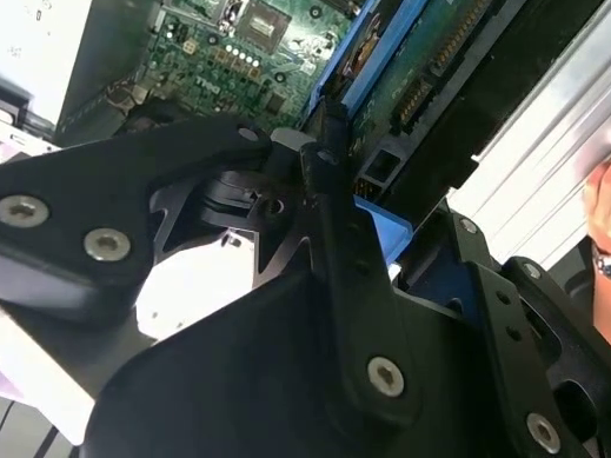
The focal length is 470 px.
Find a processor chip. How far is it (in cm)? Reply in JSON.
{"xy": [264, 25], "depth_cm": 44.4}
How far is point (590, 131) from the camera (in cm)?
50.4
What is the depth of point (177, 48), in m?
0.464
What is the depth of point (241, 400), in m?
0.062
